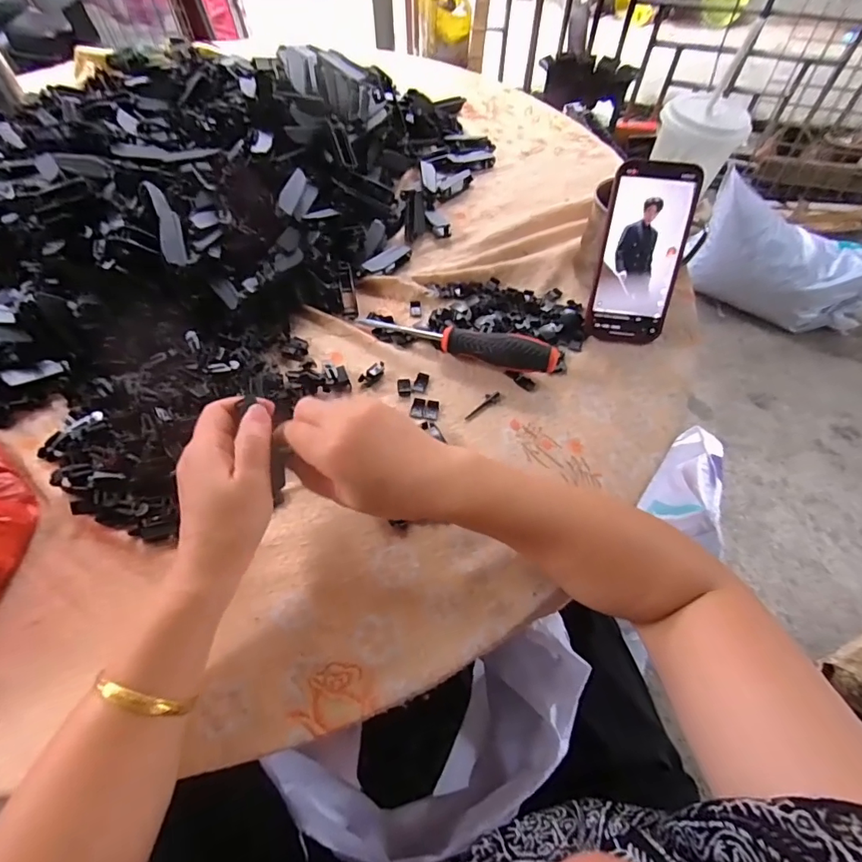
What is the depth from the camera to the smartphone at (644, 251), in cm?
44.6
